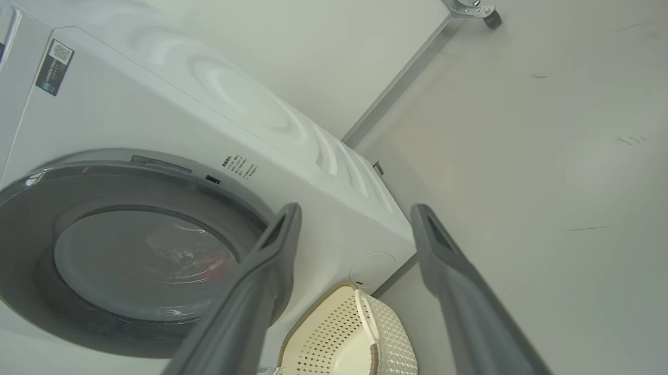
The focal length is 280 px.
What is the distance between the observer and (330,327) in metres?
0.65

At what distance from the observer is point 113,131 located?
375 mm

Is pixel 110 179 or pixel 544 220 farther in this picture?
pixel 544 220

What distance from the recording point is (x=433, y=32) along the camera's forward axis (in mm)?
960

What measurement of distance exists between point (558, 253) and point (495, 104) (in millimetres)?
414

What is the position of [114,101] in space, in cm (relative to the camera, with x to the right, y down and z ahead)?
(-28.0, -10.9, 35.8)

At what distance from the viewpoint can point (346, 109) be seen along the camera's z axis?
103.5 centimetres

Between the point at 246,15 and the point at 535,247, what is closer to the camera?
the point at 535,247

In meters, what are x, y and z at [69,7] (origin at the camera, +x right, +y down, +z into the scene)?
(-0.364, -0.248, 0.373)

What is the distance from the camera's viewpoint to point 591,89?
50.3cm

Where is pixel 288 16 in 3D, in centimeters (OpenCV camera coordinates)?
(-14.0, -52.5, 85.7)

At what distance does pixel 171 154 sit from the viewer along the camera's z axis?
413mm

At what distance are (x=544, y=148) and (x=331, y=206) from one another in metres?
0.43

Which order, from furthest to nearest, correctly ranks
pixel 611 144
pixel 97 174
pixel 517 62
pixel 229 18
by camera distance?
pixel 229 18 > pixel 517 62 > pixel 611 144 > pixel 97 174

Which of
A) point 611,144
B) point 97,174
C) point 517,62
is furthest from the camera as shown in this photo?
point 517,62

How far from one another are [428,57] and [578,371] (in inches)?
41.65

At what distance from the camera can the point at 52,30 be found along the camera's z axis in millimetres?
309

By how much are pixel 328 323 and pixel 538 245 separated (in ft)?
1.50

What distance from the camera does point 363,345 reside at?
639 millimetres

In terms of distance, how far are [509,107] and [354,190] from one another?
42.6cm

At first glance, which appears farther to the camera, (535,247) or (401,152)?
(401,152)

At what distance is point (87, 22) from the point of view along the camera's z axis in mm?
377

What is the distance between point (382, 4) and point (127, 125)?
33.14 inches
